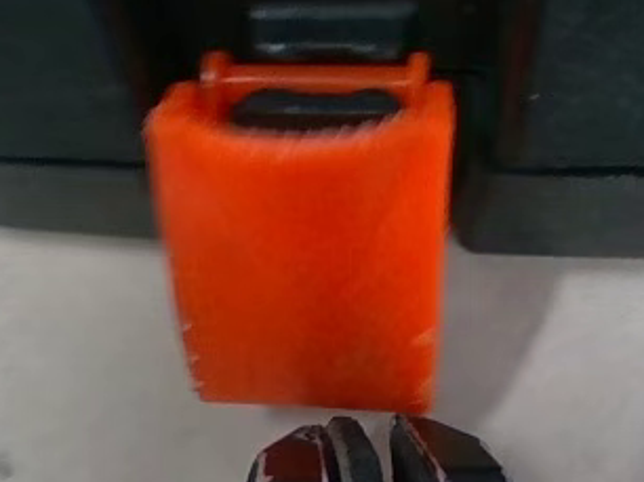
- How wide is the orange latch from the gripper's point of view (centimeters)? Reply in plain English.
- The true width of the orange latch is 2.6 centimeters.
